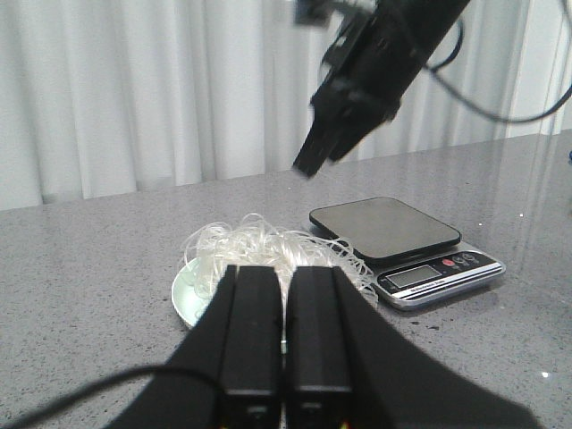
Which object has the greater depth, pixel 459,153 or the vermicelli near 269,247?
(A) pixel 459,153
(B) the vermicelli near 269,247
A
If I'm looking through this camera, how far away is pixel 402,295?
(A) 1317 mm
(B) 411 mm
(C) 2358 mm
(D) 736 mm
B
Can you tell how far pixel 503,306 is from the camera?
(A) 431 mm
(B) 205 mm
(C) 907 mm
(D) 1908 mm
A
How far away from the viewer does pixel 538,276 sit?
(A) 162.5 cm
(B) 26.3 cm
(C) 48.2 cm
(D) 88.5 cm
C
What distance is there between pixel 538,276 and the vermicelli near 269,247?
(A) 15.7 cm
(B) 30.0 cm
B
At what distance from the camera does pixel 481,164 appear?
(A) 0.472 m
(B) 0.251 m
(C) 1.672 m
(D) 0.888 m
D
